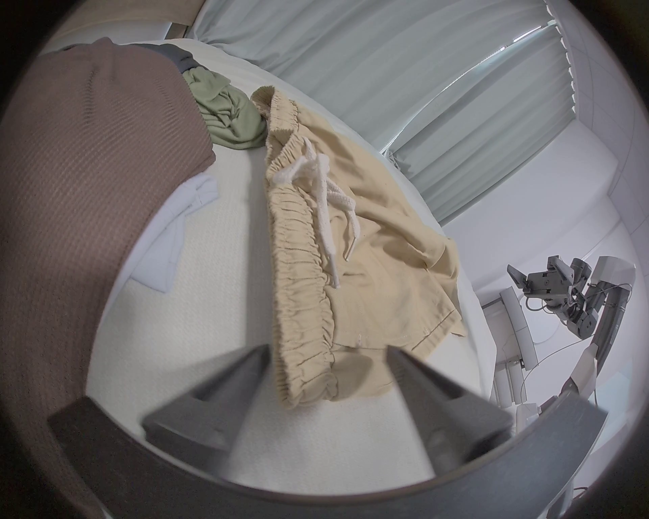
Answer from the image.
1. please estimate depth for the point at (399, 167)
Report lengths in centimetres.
Roughly 127.6 cm.
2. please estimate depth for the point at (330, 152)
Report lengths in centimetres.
Roughly 17.1 cm.
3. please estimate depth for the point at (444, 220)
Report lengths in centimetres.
Roughly 183.7 cm.
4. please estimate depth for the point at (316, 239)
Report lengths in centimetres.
Roughly 10.6 cm.
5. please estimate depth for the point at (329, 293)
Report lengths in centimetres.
Roughly 9.6 cm.
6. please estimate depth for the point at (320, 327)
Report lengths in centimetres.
Roughly 8.4 cm.
